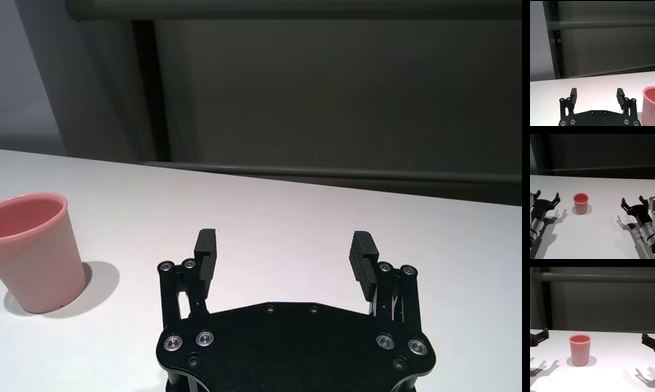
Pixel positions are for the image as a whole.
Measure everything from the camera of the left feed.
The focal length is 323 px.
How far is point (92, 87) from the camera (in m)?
0.68
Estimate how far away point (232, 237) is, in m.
0.35
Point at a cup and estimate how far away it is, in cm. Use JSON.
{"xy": [37, 251], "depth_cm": 22.6}
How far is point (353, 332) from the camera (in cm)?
10.5
